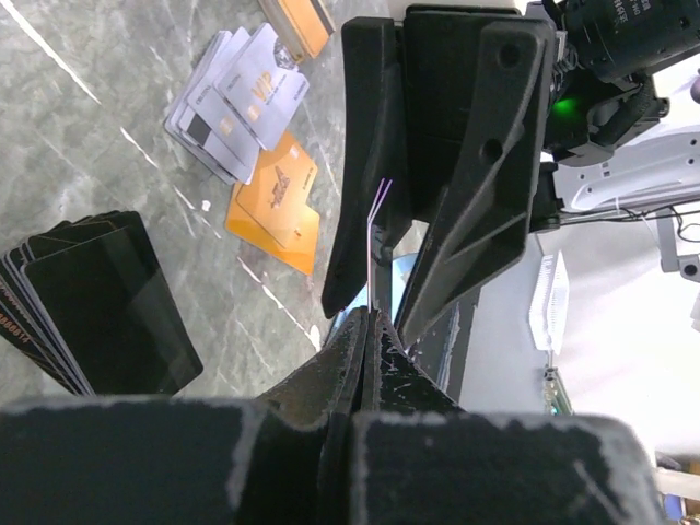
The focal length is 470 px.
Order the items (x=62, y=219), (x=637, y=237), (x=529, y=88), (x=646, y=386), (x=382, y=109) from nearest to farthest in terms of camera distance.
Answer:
(x=529, y=88) → (x=382, y=109) → (x=62, y=219) → (x=637, y=237) → (x=646, y=386)

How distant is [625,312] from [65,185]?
155.4 cm

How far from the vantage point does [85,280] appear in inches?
8.66

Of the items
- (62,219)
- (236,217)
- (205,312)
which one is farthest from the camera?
(236,217)

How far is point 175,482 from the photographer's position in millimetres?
31

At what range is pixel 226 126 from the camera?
0.986 feet

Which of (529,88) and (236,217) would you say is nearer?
(529,88)

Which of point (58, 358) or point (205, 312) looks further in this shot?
point (205, 312)

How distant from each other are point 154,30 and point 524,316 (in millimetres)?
779

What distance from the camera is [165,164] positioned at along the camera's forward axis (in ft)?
0.904

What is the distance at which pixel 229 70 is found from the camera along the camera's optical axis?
1.010 ft

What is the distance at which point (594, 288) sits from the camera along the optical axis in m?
1.354

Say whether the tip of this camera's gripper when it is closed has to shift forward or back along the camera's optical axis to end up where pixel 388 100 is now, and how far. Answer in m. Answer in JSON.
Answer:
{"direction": "forward", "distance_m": 0.044}

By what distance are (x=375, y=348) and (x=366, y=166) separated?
10.7 centimetres

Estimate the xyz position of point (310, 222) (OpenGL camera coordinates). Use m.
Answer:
(-0.030, 0.031, -0.374)

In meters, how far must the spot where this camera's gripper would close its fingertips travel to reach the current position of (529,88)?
0.097

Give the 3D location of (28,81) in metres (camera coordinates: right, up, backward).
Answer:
(-0.143, 0.081, -0.224)

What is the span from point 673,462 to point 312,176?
2.555m

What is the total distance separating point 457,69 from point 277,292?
0.201m

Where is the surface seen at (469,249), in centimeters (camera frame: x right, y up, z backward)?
(5.1, 0.5, -19.5)

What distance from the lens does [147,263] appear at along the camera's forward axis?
24.6cm

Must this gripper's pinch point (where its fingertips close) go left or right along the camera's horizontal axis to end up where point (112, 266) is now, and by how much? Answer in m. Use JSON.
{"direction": "left", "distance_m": 0.118}

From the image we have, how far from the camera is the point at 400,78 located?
0.198 m

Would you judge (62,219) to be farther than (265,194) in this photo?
No

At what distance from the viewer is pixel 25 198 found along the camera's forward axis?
21.5cm

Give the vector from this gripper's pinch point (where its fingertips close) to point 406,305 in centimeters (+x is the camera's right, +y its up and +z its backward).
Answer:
(1.4, 0.2, -2.7)
